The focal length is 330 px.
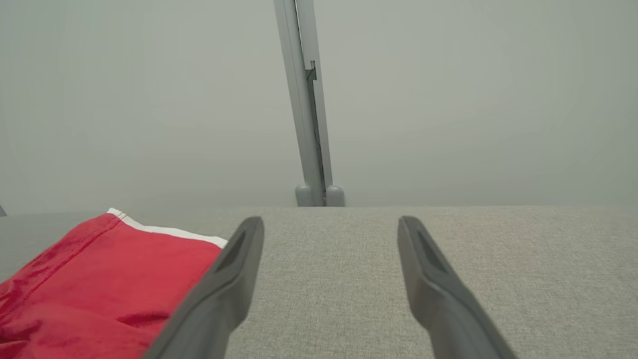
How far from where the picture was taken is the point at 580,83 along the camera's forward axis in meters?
0.559

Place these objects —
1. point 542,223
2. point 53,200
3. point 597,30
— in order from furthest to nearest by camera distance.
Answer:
point 53,200, point 597,30, point 542,223

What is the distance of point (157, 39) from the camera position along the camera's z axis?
0.682 meters

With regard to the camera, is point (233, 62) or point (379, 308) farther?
point (233, 62)

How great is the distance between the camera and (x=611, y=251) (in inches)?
11.68

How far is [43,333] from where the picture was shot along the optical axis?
0.664ft

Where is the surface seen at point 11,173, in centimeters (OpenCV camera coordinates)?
(-86.7, -1.7, 92.5)

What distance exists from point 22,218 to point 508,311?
0.697m

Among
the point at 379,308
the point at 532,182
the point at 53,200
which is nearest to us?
the point at 379,308

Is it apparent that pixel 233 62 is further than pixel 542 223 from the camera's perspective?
Yes

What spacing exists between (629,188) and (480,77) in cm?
37.4

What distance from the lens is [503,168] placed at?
0.653m

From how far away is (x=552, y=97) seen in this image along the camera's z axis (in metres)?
0.578

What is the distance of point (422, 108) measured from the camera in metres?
0.634

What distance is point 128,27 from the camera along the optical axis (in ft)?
2.236

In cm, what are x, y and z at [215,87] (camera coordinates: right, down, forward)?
(-21.7, -19.2, 70.6)

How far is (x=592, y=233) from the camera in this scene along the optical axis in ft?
1.069

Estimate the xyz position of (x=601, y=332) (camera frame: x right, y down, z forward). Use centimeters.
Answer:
(19.9, 10.7, 21.9)

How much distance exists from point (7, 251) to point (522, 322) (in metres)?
0.581

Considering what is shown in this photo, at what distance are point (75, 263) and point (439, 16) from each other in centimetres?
60.4

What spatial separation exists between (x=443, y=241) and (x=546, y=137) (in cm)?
43.3

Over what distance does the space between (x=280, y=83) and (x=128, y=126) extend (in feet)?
1.289
